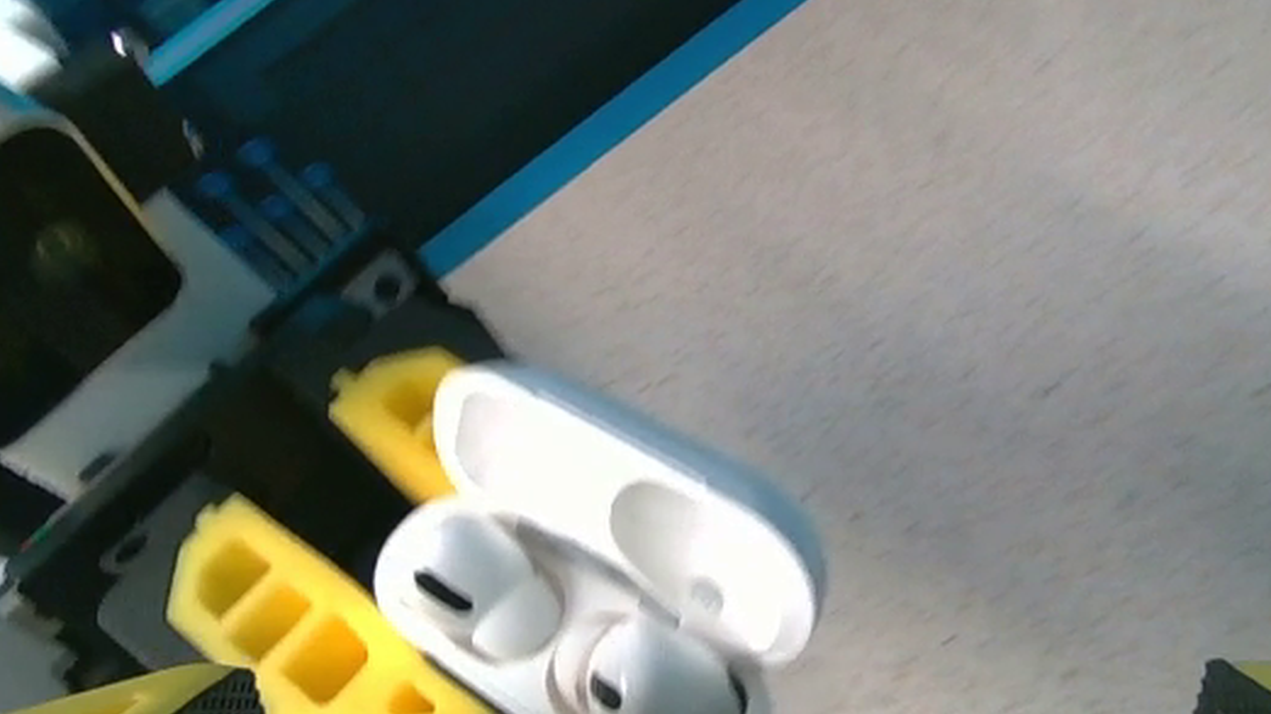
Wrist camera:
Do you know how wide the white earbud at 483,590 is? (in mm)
19 mm.
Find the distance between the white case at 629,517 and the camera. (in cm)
11.8 cm.
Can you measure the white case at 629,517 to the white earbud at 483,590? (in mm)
21 mm.
